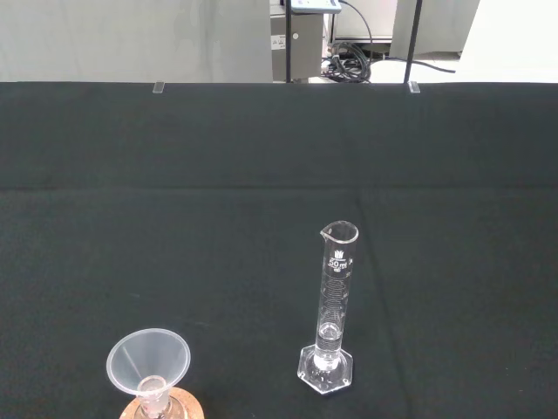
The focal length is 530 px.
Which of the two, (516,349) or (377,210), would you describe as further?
(377,210)

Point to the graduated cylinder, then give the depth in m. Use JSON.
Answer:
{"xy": [332, 305], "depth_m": 0.490}

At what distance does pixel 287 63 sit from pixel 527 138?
47.78 inches

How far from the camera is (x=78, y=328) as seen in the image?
600 mm

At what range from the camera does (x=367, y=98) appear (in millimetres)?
1013

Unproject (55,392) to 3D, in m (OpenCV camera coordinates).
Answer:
(-0.227, 0.183, 0.541)

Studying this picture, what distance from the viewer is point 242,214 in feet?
2.472

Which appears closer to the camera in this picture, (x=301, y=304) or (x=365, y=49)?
(x=301, y=304)

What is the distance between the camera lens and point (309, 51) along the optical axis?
84.99 inches

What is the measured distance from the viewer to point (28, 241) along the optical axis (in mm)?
704

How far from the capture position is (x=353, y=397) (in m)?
0.542

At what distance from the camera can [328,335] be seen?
0.518 m

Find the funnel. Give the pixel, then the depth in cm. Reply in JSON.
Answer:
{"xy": [148, 360], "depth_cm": 44.0}

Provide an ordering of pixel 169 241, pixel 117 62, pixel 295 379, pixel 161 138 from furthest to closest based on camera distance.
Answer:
1. pixel 117 62
2. pixel 161 138
3. pixel 169 241
4. pixel 295 379

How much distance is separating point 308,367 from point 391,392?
88 millimetres

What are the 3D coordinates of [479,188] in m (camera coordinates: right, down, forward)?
(0.298, -0.034, 0.809)

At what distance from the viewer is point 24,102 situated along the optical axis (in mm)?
975

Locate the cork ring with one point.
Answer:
(188, 408)

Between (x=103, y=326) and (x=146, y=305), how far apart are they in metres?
0.052

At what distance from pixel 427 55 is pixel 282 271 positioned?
7.486ft
